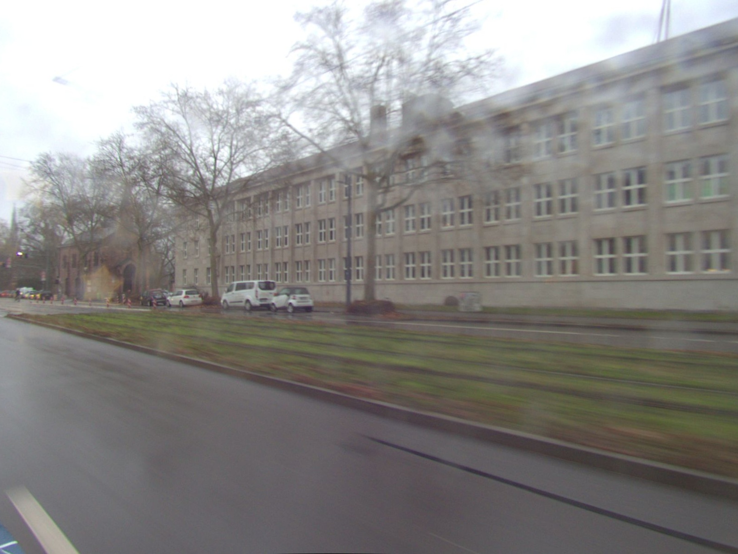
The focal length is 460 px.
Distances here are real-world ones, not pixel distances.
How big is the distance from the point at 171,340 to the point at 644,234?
23.8m

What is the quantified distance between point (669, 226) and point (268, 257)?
34244 millimetres

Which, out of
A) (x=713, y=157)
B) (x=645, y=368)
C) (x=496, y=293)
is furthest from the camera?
(x=496, y=293)

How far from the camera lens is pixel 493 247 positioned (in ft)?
100

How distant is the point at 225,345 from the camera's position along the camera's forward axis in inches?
393

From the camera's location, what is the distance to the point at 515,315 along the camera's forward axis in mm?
23458

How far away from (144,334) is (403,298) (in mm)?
23777

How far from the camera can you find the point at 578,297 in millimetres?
26524

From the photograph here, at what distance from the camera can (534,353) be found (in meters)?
9.14

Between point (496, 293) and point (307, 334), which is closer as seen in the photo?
point (307, 334)

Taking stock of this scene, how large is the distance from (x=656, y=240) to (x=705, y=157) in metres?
4.30

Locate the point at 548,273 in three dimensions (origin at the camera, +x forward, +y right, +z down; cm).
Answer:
(2824, 1057, -22)

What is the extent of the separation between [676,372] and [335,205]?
34.7 metres

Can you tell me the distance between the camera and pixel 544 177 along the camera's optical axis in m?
28.3

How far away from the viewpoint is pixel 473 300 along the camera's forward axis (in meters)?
25.2

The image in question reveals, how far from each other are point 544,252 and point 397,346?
68.4ft

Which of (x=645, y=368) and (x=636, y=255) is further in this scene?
(x=636, y=255)

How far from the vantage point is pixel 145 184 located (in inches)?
1215

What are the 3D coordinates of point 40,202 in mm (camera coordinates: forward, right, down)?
(60433, -45408, -9966)

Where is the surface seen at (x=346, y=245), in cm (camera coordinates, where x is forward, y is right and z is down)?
(3941, -200, -257)

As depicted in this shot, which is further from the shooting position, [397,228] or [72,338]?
[397,228]

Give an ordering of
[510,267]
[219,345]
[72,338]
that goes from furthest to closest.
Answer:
1. [510,267]
2. [72,338]
3. [219,345]

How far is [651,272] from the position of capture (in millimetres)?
24439
